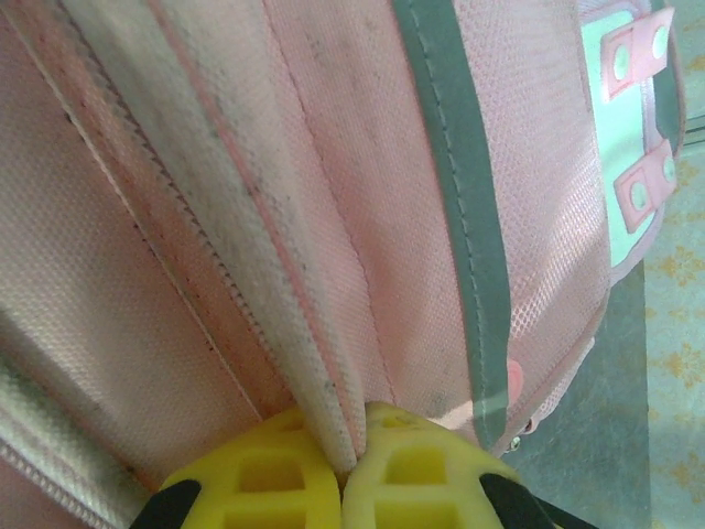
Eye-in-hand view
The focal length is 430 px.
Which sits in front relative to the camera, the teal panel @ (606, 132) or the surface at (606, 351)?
The teal panel @ (606, 132) is nearer.
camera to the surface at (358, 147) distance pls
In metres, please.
That's 0.09 m.
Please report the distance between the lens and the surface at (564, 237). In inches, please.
6 in from the camera.
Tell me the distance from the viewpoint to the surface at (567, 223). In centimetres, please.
Maybe 15 cm.
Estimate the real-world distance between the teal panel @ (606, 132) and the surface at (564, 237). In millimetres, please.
Estimated: 63 mm.
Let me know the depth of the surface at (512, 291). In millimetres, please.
Maybe 126 mm.
